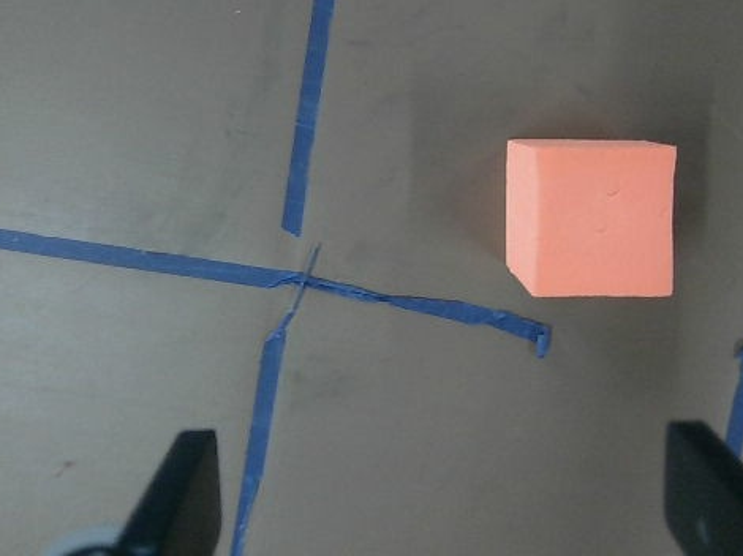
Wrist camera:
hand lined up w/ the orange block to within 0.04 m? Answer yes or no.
no
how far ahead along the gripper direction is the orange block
0.143 m
